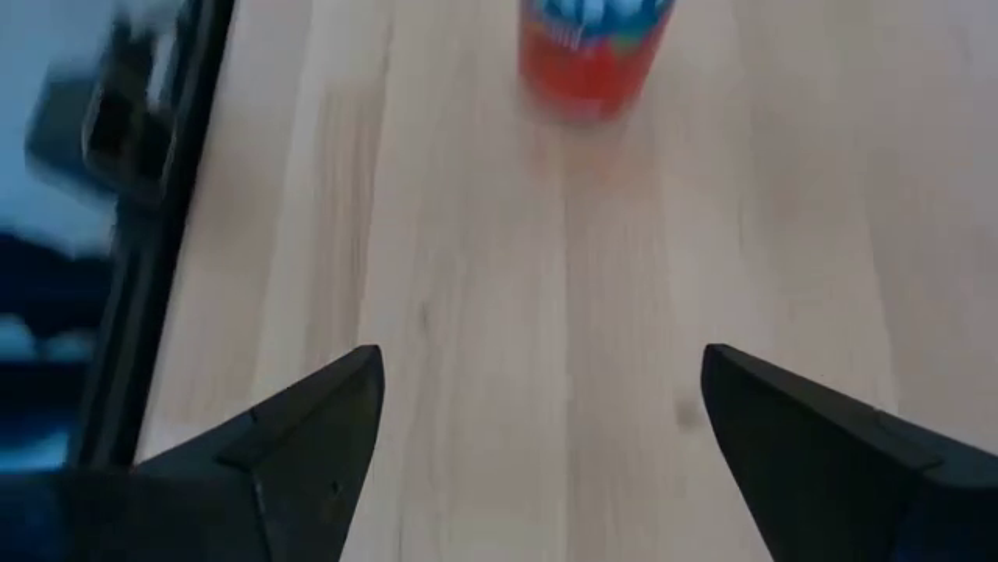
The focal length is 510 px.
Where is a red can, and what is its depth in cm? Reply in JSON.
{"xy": [593, 56], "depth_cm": 21.5}
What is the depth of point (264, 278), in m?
0.239
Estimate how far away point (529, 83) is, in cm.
25.7
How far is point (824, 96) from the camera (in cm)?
25.3
